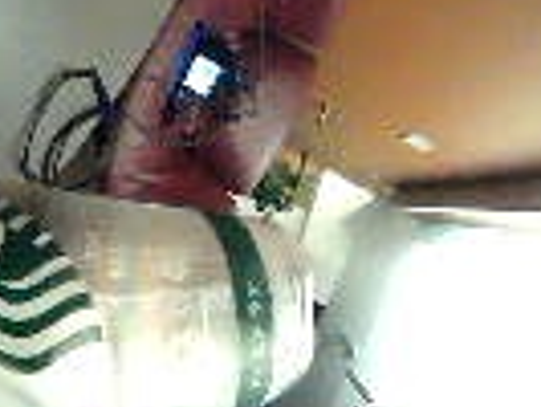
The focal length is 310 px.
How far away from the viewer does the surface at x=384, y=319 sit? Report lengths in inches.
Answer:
About 101.2 inches.
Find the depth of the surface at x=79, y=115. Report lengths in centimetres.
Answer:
About 40.9 centimetres.
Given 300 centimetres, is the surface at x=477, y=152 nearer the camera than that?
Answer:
Yes.
